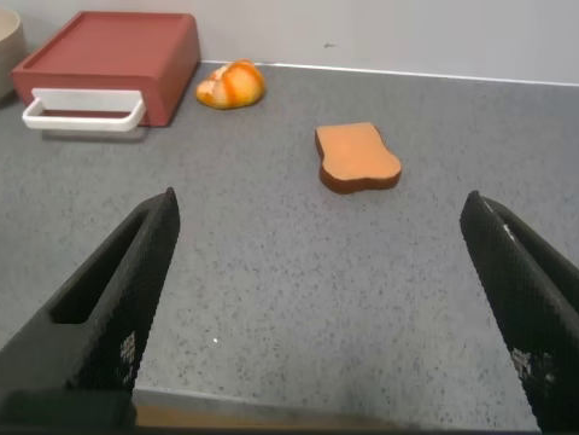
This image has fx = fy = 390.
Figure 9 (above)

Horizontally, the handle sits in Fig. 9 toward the left.
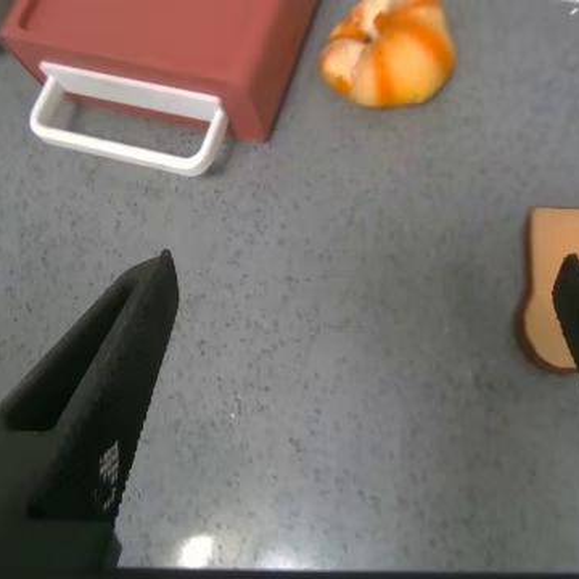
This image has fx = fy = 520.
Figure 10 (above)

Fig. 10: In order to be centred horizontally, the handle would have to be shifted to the right.
